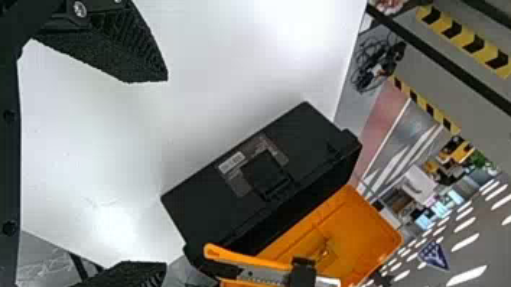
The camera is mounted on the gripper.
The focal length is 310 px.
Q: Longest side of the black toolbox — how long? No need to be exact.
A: 33 cm
